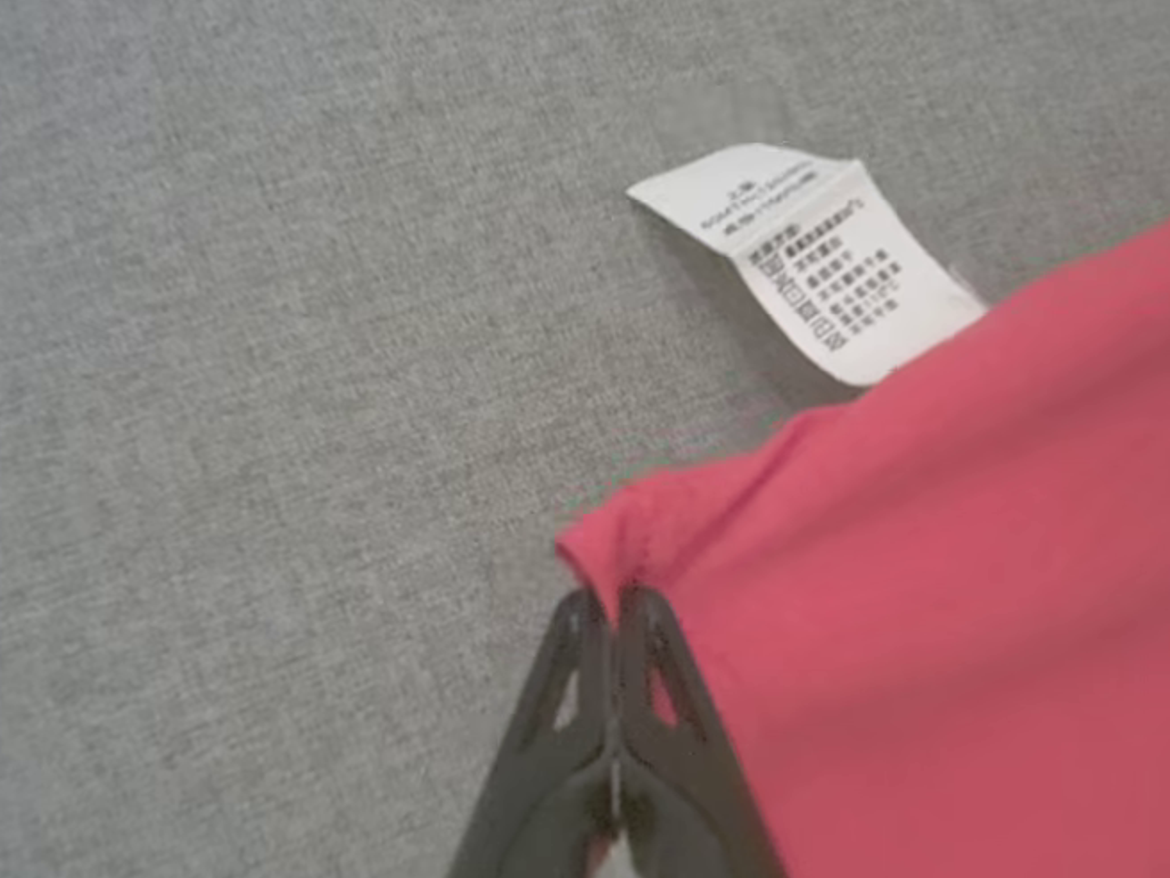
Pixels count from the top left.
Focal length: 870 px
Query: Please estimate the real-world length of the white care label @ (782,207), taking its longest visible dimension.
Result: 5.2 centimetres.
